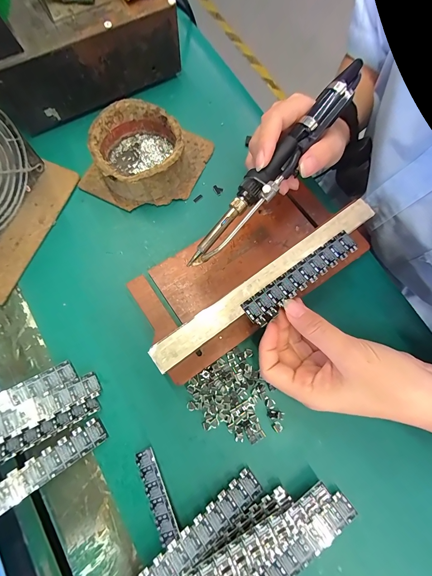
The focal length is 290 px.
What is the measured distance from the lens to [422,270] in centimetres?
27.1

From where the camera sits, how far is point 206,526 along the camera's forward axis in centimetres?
20.3

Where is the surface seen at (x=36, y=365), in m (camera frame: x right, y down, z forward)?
(-0.153, 0.066, 0.243)

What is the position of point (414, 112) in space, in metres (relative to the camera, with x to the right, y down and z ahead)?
(0.158, -0.140, 0.228)

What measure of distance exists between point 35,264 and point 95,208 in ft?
0.25

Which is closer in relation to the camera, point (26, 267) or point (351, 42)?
point (26, 267)

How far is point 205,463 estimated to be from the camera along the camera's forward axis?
225mm

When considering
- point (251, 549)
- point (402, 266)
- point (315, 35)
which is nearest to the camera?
point (251, 549)

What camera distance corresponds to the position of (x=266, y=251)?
269 mm

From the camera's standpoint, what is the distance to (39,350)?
9.71 inches

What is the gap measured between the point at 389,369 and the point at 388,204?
15.9cm

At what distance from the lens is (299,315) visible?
0.21m

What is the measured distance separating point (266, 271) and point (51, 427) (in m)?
0.20

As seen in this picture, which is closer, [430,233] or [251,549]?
[251,549]

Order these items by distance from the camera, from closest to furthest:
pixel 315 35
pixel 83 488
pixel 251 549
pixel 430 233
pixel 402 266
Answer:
pixel 251 549, pixel 83 488, pixel 430 233, pixel 402 266, pixel 315 35

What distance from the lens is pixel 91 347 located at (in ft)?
0.81

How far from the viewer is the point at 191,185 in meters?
0.29

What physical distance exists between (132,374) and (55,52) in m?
0.28

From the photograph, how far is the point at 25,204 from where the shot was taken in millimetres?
272

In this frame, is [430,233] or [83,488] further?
[430,233]

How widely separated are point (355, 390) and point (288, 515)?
4.15 inches

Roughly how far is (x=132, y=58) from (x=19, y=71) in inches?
4.02

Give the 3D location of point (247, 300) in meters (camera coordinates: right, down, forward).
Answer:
(0.024, 0.010, 0.221)
